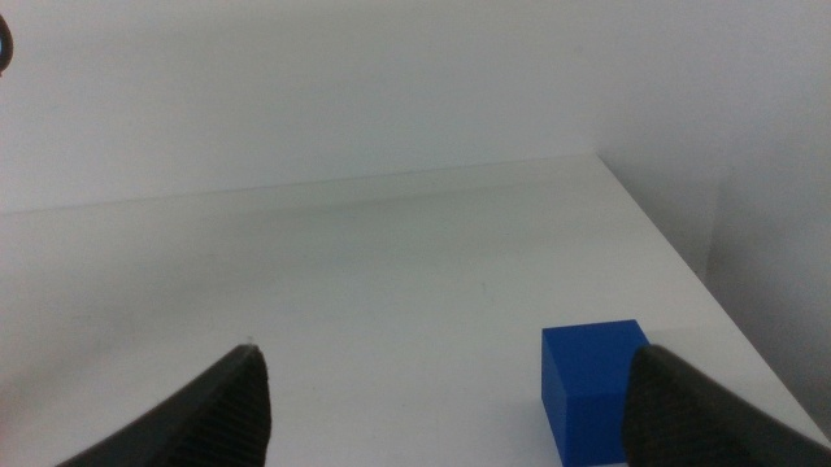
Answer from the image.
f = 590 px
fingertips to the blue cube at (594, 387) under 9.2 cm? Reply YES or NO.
NO
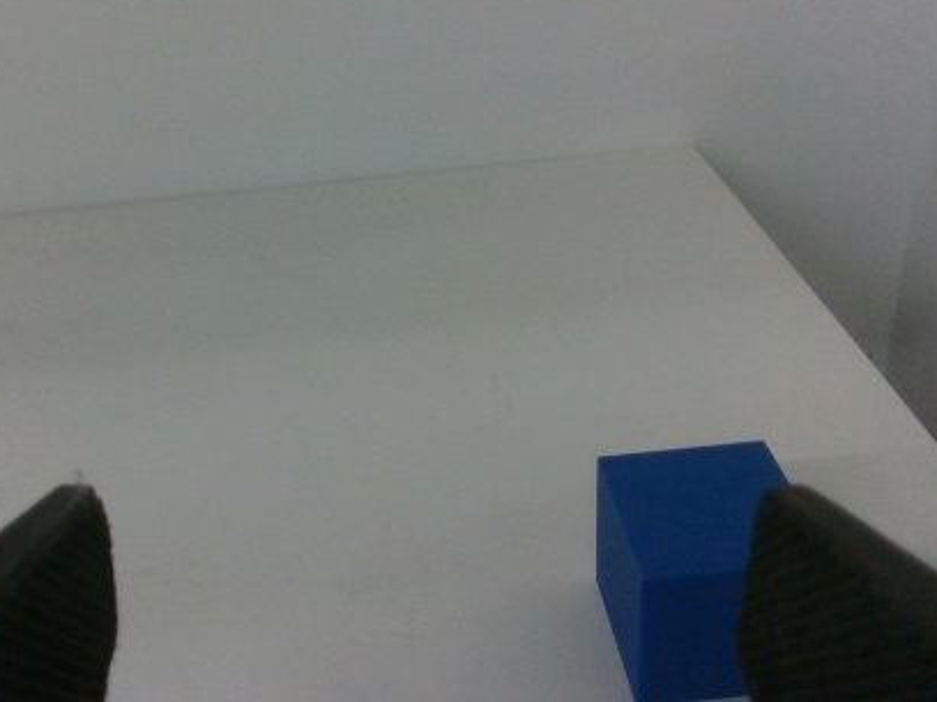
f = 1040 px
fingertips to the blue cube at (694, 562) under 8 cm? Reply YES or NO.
NO
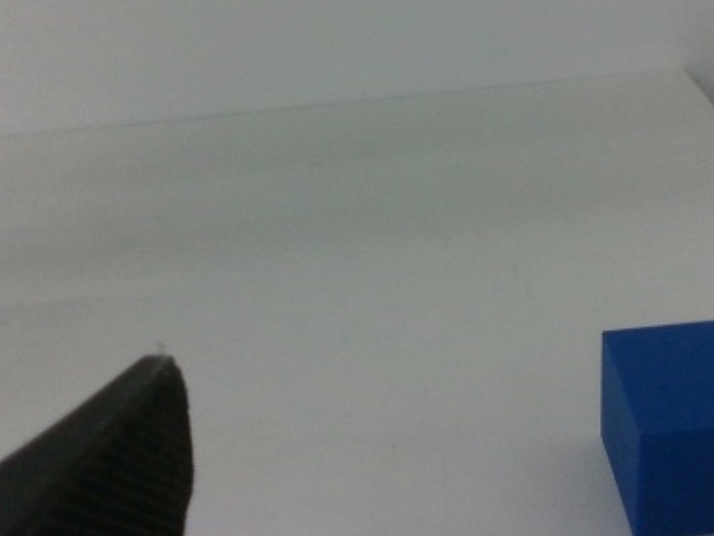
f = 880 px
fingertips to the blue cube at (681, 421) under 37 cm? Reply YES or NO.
YES
